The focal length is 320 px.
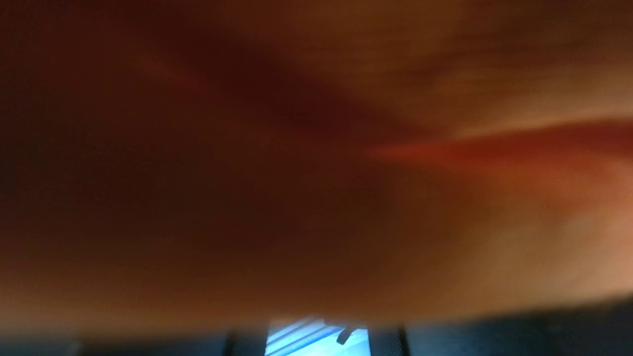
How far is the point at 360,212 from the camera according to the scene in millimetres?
118
